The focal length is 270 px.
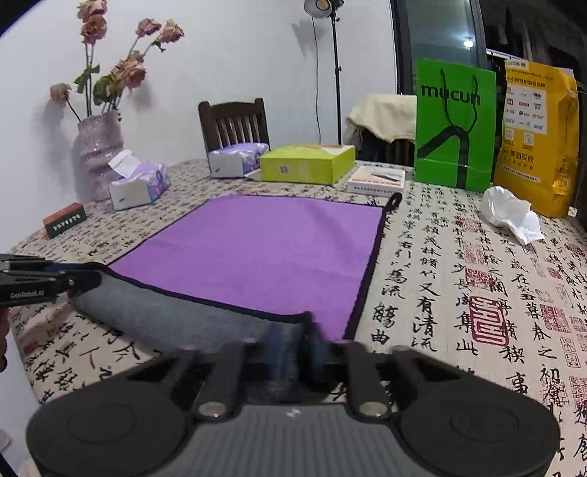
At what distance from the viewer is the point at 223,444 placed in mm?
43

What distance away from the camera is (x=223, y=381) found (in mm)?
67

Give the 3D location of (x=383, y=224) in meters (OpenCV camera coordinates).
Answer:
(0.108, -0.050, 0.322)

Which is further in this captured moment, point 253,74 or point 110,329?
point 253,74

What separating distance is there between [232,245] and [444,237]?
249 millimetres

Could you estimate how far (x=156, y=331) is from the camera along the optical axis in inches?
6.70

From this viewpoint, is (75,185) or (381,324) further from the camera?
(75,185)

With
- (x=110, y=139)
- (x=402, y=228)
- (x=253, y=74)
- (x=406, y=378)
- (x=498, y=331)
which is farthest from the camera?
(x=253, y=74)

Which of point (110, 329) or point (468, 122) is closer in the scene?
point (110, 329)

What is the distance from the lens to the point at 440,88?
15.44 inches

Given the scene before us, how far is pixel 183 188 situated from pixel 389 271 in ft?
1.64

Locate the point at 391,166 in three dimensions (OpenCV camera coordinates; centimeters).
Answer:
(24.4, -24.7, 63.1)

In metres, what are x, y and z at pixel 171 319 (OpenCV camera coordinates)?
(-0.087, 0.039, 0.176)

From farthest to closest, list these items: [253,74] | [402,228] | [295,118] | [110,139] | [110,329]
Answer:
[295,118]
[253,74]
[110,139]
[402,228]
[110,329]

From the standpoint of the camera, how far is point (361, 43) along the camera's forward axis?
1.39 meters

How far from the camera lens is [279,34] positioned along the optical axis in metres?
1.19

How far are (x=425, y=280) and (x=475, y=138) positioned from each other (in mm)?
401

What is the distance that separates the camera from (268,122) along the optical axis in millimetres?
1330

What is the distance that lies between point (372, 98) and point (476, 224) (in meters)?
1.15

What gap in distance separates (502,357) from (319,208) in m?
0.29

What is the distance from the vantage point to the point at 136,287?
213mm

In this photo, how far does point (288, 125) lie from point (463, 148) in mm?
1270

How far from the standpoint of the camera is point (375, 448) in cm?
4.2
